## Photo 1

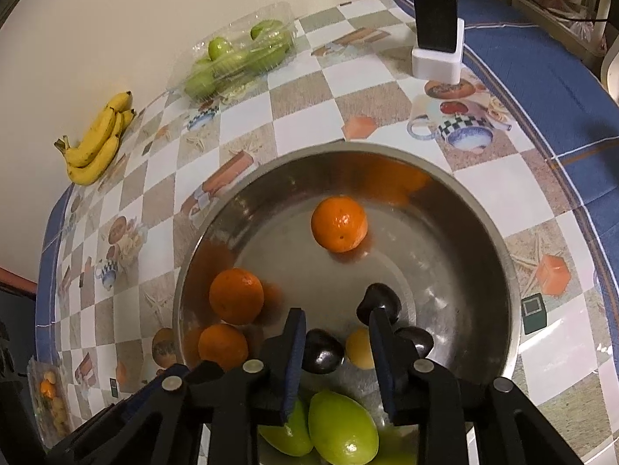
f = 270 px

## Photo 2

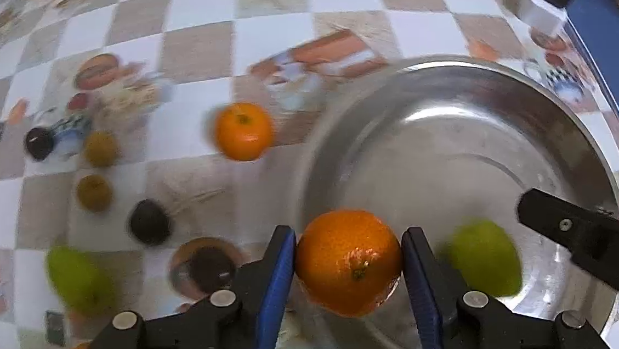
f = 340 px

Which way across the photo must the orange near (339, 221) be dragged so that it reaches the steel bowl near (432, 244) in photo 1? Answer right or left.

right

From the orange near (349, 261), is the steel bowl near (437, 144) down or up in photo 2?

up

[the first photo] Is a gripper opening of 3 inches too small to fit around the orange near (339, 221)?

nope

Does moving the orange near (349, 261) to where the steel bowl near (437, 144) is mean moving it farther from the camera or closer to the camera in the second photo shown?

farther

